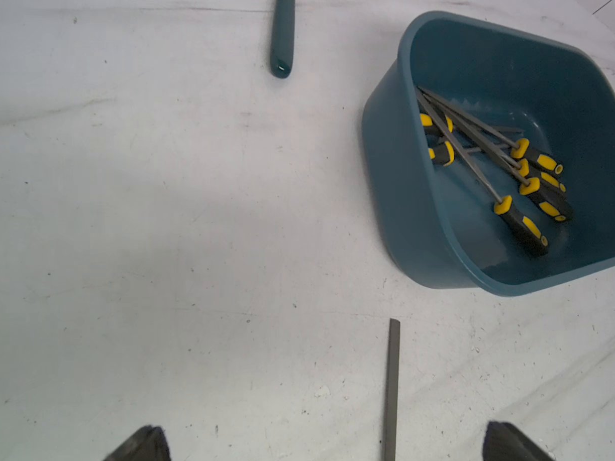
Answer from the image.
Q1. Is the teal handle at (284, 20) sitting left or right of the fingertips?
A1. left

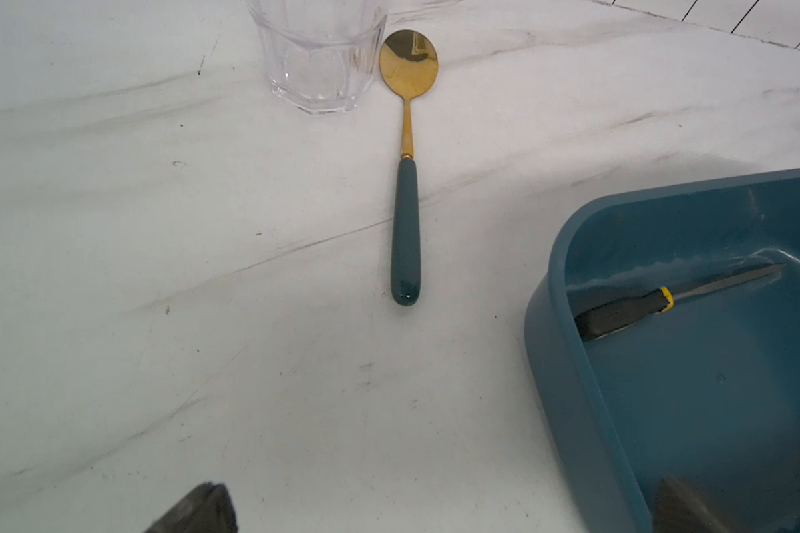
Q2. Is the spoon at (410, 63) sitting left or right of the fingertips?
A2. left

